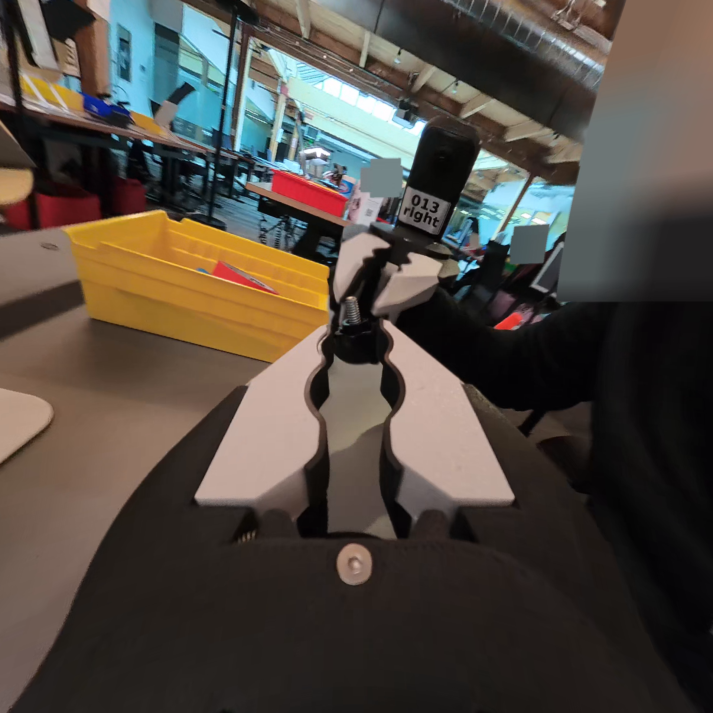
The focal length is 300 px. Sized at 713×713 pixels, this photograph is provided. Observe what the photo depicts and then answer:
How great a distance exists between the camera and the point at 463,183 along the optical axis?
9.06 inches

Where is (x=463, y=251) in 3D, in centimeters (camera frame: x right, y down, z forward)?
(156.5, -153.2, 438.5)

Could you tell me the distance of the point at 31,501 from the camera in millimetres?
191

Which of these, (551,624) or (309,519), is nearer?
(551,624)

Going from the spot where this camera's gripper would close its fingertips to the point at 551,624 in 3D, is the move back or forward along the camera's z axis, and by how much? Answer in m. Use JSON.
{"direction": "back", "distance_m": 0.109}

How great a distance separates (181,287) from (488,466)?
0.365m

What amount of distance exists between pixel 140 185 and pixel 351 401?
3.526 metres

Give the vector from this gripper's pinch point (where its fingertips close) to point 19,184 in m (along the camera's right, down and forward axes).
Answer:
(-0.227, -0.101, 0.050)

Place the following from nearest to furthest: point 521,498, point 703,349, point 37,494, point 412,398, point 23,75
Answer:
point 521,498, point 412,398, point 37,494, point 703,349, point 23,75

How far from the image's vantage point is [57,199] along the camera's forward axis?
6.022ft

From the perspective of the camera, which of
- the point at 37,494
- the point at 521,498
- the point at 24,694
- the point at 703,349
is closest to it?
the point at 24,694

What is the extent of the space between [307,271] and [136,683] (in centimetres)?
54.2

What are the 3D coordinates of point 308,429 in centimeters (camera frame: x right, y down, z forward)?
(-1.3, 1.9, 7.9)

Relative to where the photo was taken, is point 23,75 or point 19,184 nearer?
point 19,184

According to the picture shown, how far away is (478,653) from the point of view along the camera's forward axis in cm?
4.0

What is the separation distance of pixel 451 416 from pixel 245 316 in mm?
329

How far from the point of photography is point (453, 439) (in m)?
0.076

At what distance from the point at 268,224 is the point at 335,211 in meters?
3.420

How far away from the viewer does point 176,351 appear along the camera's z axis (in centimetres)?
36.0

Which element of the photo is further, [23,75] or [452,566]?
[23,75]

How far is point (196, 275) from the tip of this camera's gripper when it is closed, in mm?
259

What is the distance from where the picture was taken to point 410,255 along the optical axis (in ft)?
0.708

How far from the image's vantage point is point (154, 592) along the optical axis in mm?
46

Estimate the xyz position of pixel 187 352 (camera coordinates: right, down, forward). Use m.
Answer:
(-0.207, -0.005, 0.367)

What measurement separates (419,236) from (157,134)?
349.4cm

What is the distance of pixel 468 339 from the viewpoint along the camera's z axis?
1.226 ft

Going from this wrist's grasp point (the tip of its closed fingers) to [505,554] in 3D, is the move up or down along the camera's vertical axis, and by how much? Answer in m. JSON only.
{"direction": "down", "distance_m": 0.051}
